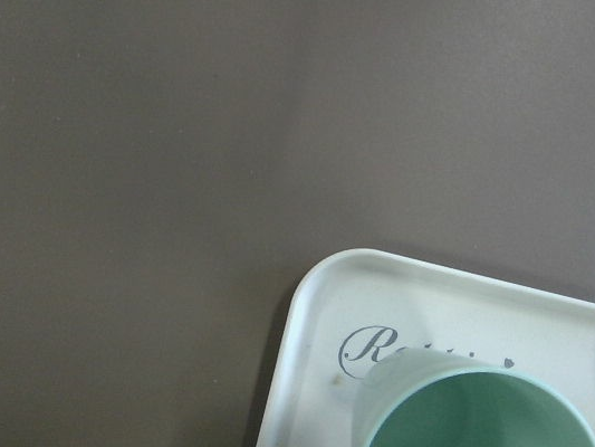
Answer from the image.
What's the distance to the tray seen at column 319, row 315 from the camera position?
A. 0.512 m B. 0.253 m

B. 0.253 m

Find the depth of point column 211, row 6.
A. 0.257 m B. 0.423 m

A. 0.257 m

Give me the depth of point column 306, row 392.
A. 0.251 m B. 0.169 m

A. 0.251 m

Please tell me the depth of point column 546, row 12 as seen from the camera.
A. 0.430 m B. 0.267 m

B. 0.267 m

